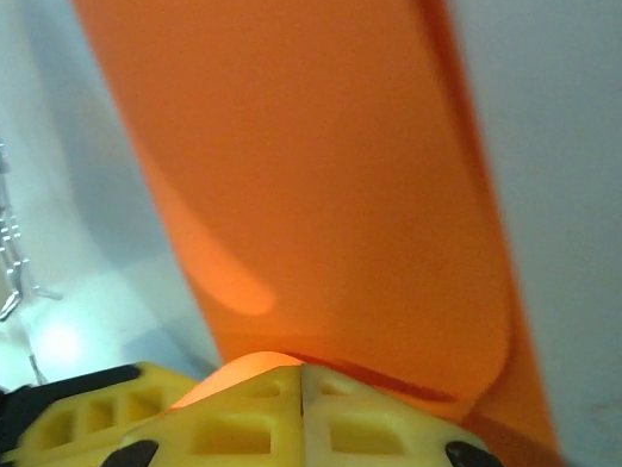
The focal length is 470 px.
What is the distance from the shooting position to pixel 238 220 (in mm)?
112

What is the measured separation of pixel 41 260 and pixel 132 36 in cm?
28.4

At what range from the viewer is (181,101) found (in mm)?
113

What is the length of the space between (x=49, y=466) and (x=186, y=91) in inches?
4.07

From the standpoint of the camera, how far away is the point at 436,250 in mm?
72

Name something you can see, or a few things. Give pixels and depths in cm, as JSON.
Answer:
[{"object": "sheet", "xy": [310, 151], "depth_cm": 8.6}]

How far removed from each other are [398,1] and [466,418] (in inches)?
2.61

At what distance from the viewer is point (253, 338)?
0.125 metres

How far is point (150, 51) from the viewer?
0.384 feet

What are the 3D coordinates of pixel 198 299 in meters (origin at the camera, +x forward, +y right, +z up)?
(0.145, -0.035, -0.021)

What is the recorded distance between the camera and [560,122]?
0.053 m

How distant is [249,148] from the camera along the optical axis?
0.326 ft

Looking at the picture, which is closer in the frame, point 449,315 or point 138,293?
point 449,315

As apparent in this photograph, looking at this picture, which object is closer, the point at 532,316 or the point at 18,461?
the point at 532,316

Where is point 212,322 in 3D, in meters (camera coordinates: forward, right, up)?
(0.141, -0.030, -0.027)

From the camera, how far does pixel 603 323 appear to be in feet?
0.188

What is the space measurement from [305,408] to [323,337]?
29 millimetres

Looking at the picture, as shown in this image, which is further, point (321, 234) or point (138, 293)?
point (138, 293)
